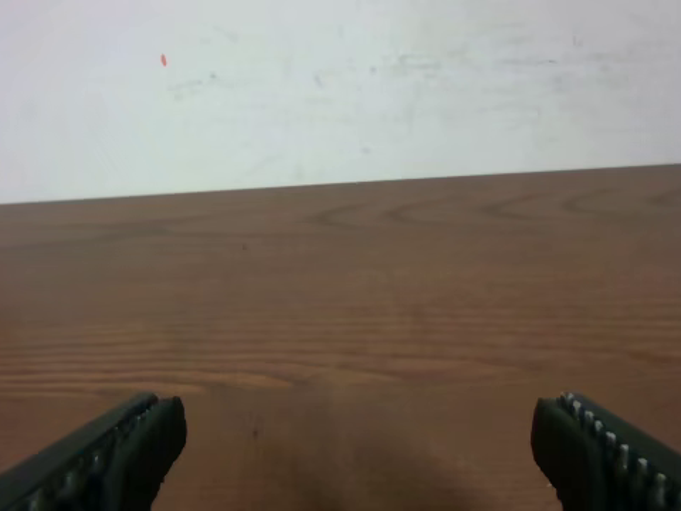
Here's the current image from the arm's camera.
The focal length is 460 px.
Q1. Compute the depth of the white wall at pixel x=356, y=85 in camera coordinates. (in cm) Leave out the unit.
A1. 54

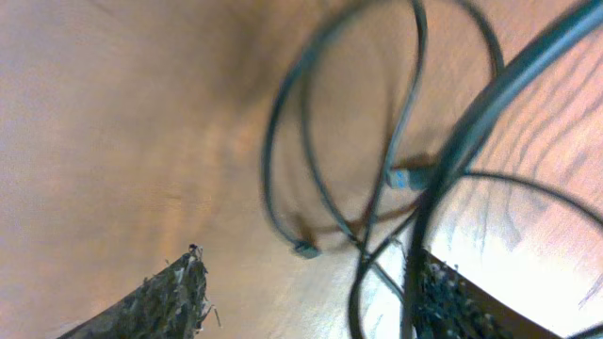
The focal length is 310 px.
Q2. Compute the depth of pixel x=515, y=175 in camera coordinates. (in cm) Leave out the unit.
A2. 19

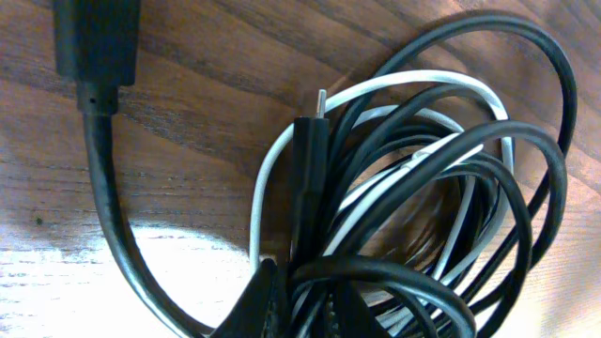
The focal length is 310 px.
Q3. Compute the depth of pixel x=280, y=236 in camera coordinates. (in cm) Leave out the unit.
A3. 10

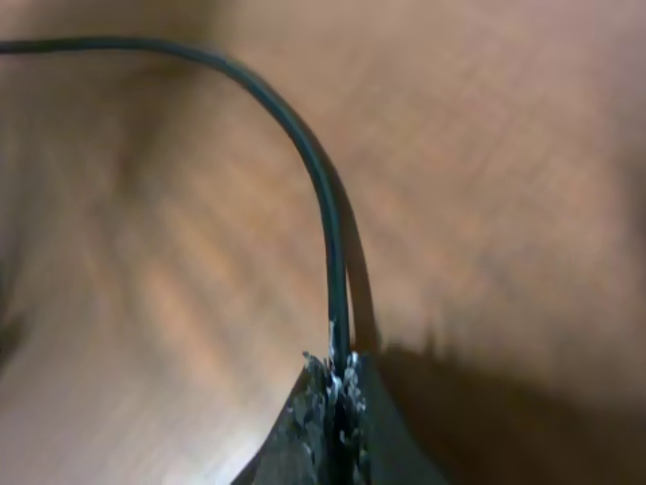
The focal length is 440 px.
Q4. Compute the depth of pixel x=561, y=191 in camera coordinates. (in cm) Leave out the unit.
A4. 10

